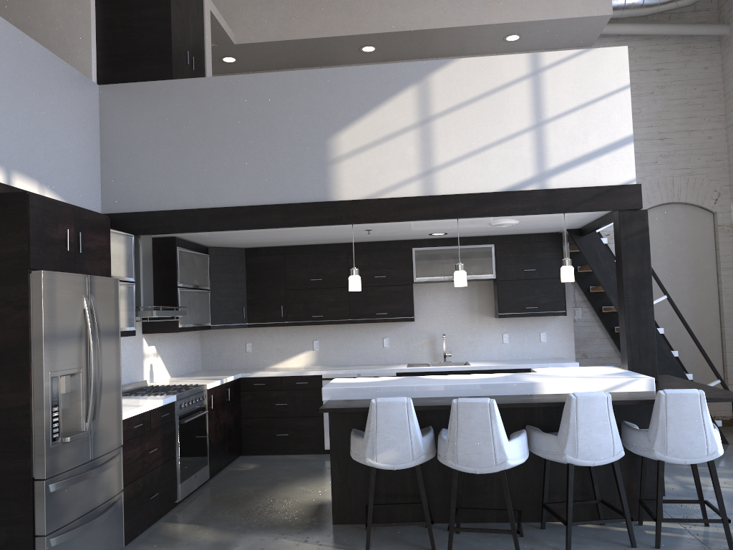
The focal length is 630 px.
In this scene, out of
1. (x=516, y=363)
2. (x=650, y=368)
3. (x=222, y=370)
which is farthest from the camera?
(x=222, y=370)

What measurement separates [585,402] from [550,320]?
138 inches

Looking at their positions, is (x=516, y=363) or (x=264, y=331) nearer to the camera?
(x=516, y=363)

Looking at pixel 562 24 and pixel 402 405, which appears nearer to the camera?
pixel 402 405

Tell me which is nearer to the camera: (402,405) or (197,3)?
(402,405)

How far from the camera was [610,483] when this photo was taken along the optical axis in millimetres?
4311

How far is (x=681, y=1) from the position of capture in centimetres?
701

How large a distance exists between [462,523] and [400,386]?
103 cm

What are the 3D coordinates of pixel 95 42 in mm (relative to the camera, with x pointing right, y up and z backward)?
(-2321, 2074, -5438)

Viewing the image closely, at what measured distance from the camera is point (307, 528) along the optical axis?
440cm

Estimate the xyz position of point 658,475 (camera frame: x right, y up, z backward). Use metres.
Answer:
(1.77, -1.15, -3.83)

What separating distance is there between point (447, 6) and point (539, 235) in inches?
108

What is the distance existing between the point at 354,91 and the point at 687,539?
398 centimetres

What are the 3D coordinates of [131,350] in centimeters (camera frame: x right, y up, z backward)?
(-214, -60, -579)

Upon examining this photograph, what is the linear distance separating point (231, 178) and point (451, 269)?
9.22 feet

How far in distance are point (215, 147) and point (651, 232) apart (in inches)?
207

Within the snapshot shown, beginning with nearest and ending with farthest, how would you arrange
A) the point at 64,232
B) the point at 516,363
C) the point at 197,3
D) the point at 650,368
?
the point at 64,232, the point at 650,368, the point at 197,3, the point at 516,363

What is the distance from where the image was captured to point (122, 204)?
17.4 feet

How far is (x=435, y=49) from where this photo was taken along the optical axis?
25.0 ft

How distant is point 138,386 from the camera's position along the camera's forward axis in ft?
18.6

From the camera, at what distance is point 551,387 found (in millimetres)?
4377

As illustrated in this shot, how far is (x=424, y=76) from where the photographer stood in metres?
5.13

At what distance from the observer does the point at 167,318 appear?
6.00 m
